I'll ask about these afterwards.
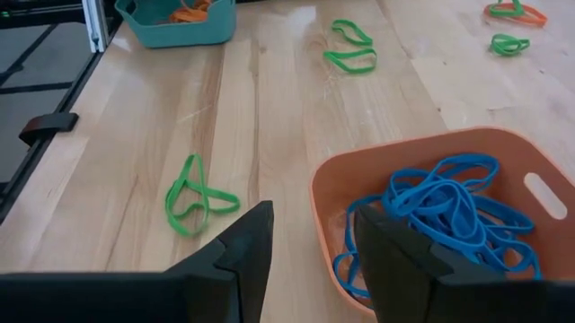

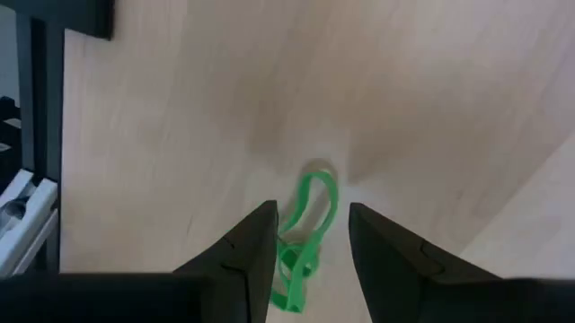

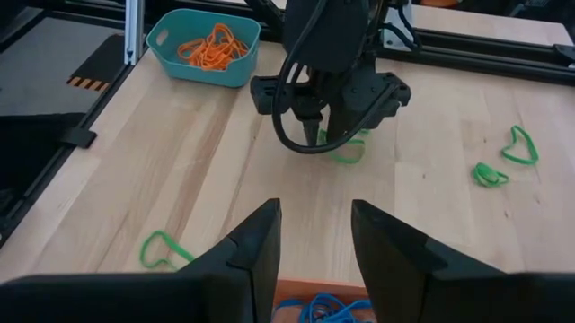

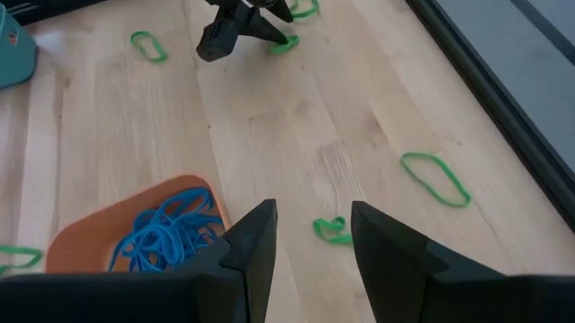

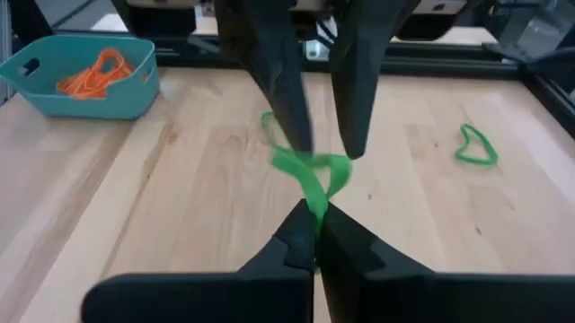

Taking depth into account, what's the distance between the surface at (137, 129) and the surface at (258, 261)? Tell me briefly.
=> About 13.4 in.
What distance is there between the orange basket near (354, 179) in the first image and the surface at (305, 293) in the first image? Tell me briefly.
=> Somewhere around 3.5 in.
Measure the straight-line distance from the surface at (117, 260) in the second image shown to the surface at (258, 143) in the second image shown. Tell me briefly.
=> Looks like 4.4 in.
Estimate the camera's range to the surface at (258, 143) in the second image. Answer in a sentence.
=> That's 4.7 in.
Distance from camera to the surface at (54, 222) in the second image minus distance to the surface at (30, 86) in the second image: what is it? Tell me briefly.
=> About 1.2 in further away.
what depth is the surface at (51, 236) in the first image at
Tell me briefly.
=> Around 9.7 in.
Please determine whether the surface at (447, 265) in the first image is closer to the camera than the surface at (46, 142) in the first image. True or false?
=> True.
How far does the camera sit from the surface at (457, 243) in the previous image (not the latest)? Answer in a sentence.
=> It's roughly 10.5 in from the lens.
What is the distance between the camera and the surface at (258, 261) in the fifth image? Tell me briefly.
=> Close to 2.5 in.
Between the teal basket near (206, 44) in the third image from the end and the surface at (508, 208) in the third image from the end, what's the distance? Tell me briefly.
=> Close to 18.8 in.
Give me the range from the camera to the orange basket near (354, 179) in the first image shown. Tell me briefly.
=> Roughly 8.6 in from the viewpoint.
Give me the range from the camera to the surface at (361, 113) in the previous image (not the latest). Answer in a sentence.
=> I'd estimate 13.1 in.
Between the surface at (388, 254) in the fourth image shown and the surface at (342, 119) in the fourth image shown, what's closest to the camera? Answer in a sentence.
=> The surface at (388, 254) in the fourth image shown sits closer.
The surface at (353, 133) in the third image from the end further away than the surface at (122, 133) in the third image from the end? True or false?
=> False.
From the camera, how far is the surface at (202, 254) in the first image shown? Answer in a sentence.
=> It's about 2.5 in away.
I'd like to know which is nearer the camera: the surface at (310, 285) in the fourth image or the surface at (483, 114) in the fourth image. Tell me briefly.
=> The surface at (310, 285) in the fourth image, it seems.
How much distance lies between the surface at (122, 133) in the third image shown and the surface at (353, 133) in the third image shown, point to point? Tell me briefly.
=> 12.3 in or so.
